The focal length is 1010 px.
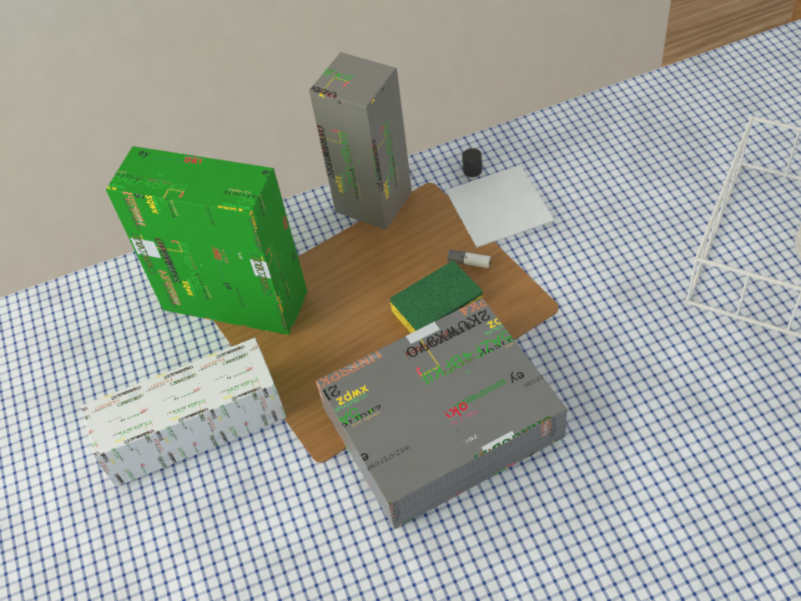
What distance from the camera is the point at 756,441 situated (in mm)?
1026

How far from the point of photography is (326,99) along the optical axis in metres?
1.10

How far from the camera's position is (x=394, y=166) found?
3.926ft

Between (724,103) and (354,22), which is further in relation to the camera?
(354,22)

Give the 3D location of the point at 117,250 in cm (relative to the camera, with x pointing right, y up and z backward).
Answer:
(-48.6, 8.5, -172.9)

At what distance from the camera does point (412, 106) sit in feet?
5.69

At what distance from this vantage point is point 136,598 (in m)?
0.99

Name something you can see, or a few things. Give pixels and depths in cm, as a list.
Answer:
- box (441,411): 101.2 cm

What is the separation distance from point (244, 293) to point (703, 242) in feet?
1.65

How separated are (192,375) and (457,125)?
911mm

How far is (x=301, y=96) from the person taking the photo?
162.9 cm

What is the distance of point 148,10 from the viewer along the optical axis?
4.637 feet

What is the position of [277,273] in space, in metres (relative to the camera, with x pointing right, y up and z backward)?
(-0.133, 0.029, -1.087)

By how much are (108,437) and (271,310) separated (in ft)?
0.74

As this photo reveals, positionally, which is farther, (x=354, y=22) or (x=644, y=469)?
(x=354, y=22)

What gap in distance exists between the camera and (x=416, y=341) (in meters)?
1.06

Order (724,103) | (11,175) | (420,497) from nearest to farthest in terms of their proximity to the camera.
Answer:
1. (420,497)
2. (724,103)
3. (11,175)

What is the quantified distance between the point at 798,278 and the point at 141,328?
760mm
